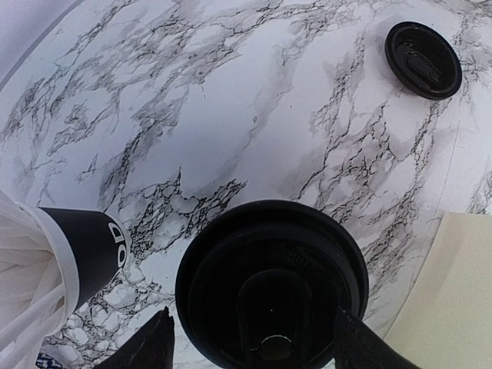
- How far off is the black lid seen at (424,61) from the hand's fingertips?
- The gap from the gripper tips to the black lid seen at (424,61) is around 28.6 centimeters.
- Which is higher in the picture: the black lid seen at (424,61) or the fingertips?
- The black lid seen at (424,61) is higher in the picture.
